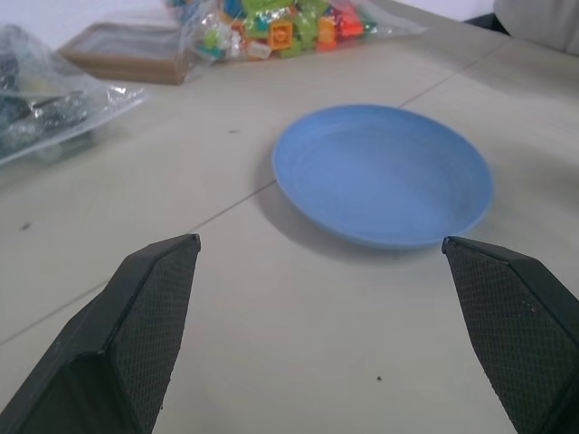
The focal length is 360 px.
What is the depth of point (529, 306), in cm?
6.7
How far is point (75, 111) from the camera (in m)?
0.346
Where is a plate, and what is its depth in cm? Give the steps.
Pixel: (381, 175)
Edges: (276, 145), (488, 208)
Apparent size = sqrt((488 - 276)^2 + (208 - 145)^2) = 221 px
Real size ≈ 18.8 cm
Distance = focal length * real size / apparent size = 360 * 18.8 / 221 = 30.6 cm
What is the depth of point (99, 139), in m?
0.383
